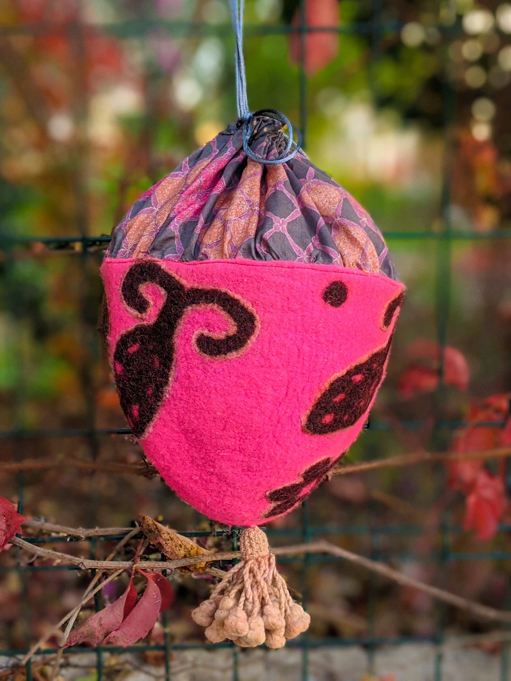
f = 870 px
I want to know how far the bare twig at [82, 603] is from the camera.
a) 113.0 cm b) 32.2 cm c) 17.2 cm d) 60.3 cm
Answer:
d) 60.3 cm
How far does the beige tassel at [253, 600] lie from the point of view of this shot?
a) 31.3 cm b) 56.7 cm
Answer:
b) 56.7 cm
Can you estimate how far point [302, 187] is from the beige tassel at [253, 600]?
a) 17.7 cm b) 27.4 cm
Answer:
b) 27.4 cm
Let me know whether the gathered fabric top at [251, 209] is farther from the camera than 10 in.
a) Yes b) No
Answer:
a) Yes
